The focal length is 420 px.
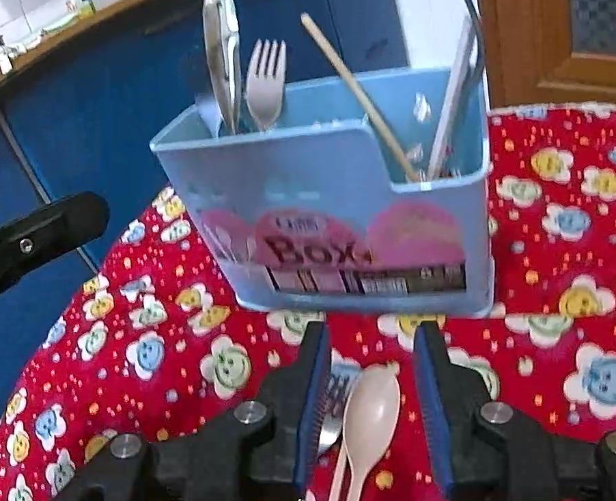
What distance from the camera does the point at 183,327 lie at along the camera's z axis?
0.994 feet

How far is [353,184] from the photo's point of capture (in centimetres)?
19.7

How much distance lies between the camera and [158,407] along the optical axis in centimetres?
26.4

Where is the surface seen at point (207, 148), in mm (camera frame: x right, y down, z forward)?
(-55, -53, 214)

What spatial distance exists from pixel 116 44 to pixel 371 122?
0.585m

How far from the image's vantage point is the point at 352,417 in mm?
207

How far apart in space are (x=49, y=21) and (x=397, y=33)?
112.9cm

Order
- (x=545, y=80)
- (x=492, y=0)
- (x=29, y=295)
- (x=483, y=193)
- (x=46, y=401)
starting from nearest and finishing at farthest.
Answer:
1. (x=483, y=193)
2. (x=46, y=401)
3. (x=29, y=295)
4. (x=492, y=0)
5. (x=545, y=80)

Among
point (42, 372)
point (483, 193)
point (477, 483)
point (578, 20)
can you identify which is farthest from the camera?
point (578, 20)

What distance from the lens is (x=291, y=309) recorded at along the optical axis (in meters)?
0.290

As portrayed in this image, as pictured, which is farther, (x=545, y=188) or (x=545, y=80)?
(x=545, y=80)

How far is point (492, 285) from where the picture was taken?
0.824 feet

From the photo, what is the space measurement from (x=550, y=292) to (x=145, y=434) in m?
0.283

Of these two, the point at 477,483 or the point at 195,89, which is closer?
the point at 477,483

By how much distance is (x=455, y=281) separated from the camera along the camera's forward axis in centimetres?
22.8

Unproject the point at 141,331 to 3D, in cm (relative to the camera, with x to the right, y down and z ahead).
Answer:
(-13.7, 6.5, 31.8)

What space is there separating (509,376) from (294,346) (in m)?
0.128

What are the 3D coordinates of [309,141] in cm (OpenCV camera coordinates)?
(0.0, -5.0, 18.7)

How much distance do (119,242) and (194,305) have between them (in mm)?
181

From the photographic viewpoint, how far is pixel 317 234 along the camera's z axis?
224 millimetres

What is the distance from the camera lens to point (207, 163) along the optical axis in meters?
0.223

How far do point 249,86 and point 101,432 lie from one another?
260 mm

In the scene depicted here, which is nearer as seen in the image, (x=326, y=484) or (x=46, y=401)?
(x=326, y=484)
